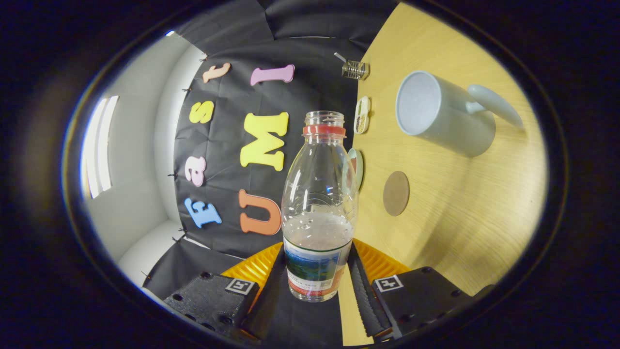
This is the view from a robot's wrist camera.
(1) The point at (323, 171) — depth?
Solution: The camera is 0.096 metres from the point at (323, 171).
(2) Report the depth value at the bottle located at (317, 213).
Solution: 0.097 metres from the camera.
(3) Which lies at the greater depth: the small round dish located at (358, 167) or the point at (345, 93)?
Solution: The farther one is the point at (345, 93).
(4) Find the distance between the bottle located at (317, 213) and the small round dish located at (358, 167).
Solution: 0.461 metres
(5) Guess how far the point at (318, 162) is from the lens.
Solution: Roughly 0.096 metres.
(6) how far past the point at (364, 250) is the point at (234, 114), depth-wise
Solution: 0.723 metres farther.
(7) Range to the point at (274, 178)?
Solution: Roughly 0.856 metres from the viewpoint.
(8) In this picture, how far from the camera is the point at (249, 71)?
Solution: It's 0.755 metres away.
